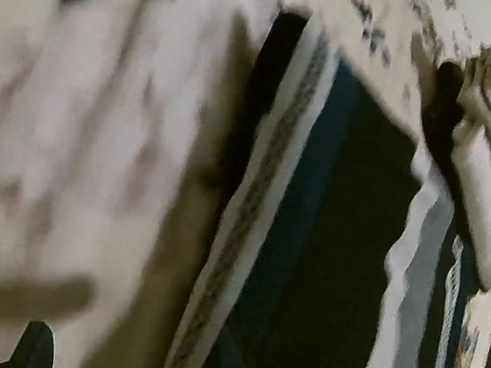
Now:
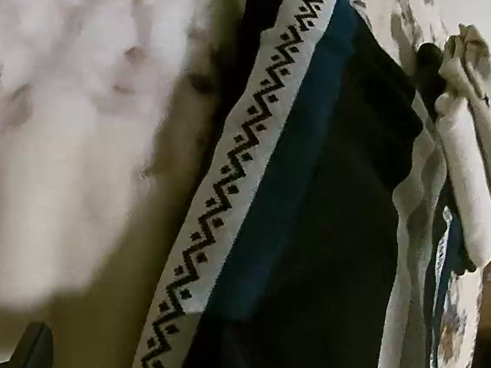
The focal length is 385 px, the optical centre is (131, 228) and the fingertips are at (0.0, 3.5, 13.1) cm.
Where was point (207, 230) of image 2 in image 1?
[205, 312]
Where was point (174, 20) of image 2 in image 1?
[184, 109]
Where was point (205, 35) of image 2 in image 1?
[214, 117]
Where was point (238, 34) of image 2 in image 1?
[239, 122]
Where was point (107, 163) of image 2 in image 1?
[122, 264]
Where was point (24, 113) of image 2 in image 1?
[48, 224]
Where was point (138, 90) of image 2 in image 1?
[149, 191]
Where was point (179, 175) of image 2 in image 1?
[183, 273]
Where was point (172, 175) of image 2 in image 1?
[176, 273]
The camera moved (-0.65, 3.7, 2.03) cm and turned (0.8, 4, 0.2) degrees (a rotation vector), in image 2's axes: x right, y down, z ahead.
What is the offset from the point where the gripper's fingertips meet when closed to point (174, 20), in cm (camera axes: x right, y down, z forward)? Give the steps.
In image 1: (184, 109)
Lens distortion: too large to triangulate
Depth by eye ≈ 14.7 cm
Right of the camera ≈ 1.9 cm
Down from the camera ≈ -8.9 cm
Offset = (right, down, depth) - fingertips = (1.9, -8.9, 14.7) - (0.0, 3.5, 13.1) = (1.9, -12.4, 1.6) cm
Between the fingers? no
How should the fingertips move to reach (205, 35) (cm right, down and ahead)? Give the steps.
In image 1: (214, 117)
Lens distortion: too large to triangulate
Depth by eye ≈ 15.6 cm
Right of the camera ≈ 3.3 cm
Down from the camera ≈ -8.7 cm
Offset = (right, down, depth) - fingertips = (3.3, -8.7, 15.6) - (0.0, 3.5, 13.1) = (3.3, -12.2, 2.5) cm
Between the fingers? no
